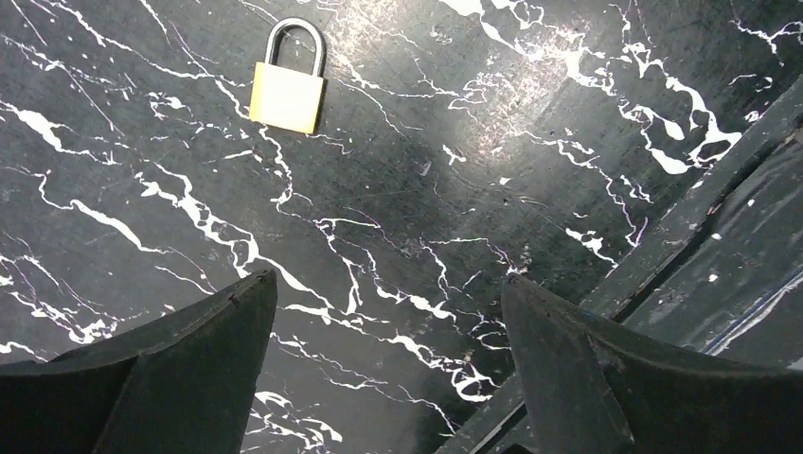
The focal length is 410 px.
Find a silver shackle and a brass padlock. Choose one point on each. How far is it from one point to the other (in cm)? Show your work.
Silver shackle: pixel (291, 23), depth ≈ 25.4 cm
Brass padlock: pixel (288, 90), depth ≈ 26.4 cm
Gap across the image ≈ 3.9 cm
Depth gap = 26.4 − 25.4 = 1.0 cm
Straight-line distance = √(gap across the image² + depth gap²) = √(3.9² + 1.0²) = 4.0 cm
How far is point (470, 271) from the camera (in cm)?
29.9
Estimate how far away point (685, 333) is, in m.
0.312
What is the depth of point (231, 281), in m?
0.302
